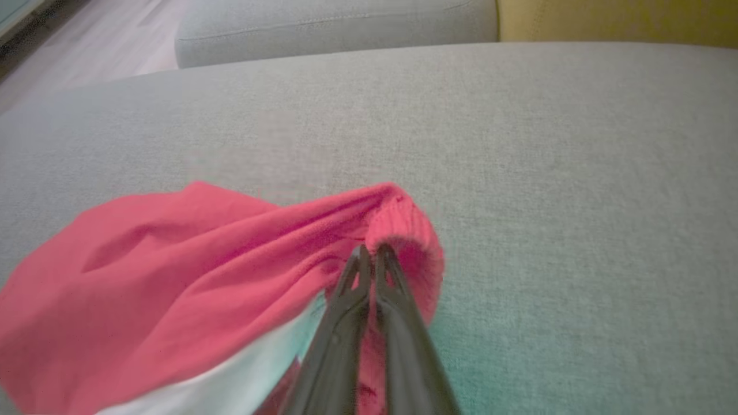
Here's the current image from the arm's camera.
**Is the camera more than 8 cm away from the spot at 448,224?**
Yep.

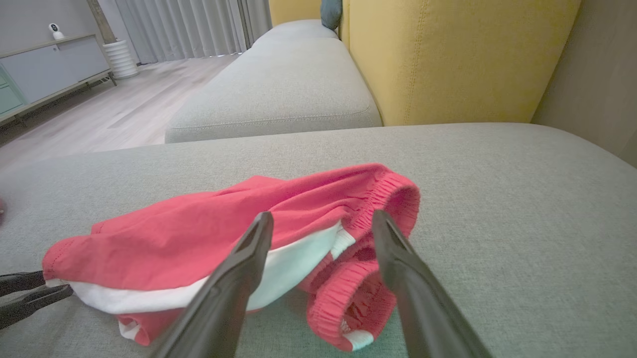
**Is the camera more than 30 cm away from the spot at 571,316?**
Nope.

